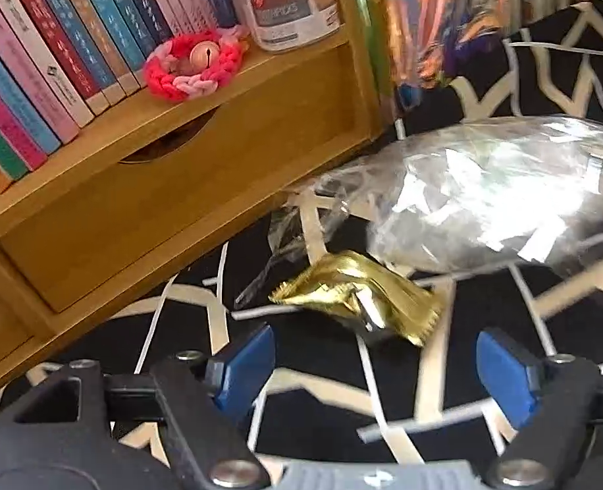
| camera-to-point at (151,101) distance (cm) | 24.4 |
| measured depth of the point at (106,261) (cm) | 26.1 |
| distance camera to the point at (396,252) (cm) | 18.1 |
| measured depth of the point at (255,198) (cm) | 28.2 |
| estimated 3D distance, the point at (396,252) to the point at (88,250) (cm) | 16.9 |
